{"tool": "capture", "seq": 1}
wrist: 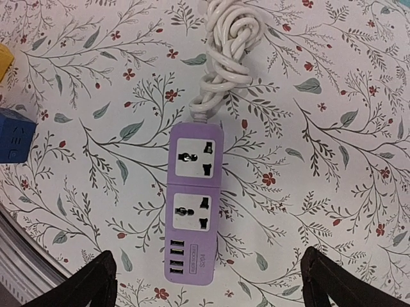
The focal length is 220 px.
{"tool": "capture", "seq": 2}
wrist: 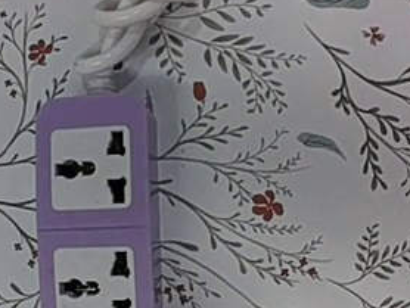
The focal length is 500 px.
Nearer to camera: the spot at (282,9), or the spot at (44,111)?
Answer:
the spot at (44,111)
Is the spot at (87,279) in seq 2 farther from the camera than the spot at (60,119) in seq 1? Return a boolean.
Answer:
false
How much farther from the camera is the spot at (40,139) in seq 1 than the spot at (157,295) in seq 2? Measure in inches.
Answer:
1.3 inches
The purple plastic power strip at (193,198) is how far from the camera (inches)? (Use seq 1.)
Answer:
7.6 inches
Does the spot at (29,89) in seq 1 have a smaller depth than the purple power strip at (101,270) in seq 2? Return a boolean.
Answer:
false
